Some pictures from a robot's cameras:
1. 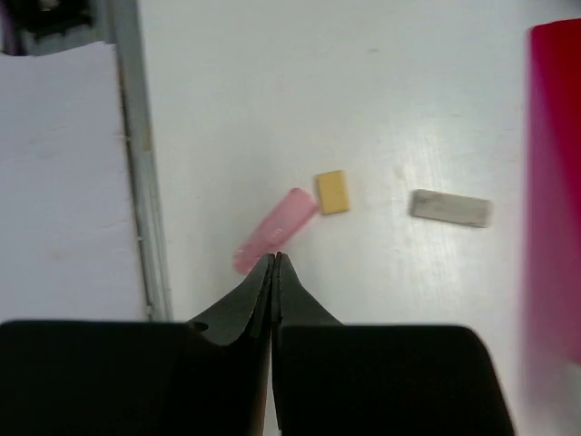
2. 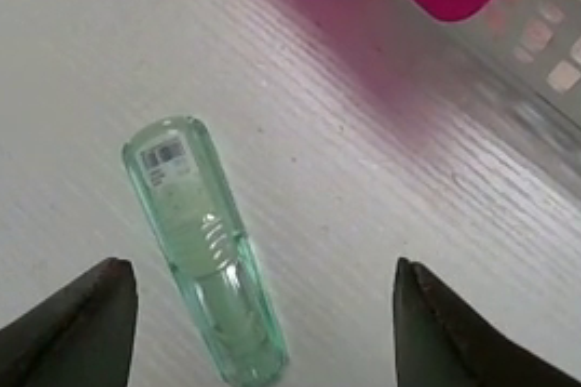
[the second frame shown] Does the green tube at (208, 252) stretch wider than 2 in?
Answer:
no
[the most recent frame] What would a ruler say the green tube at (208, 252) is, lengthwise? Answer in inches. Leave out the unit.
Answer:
3.4
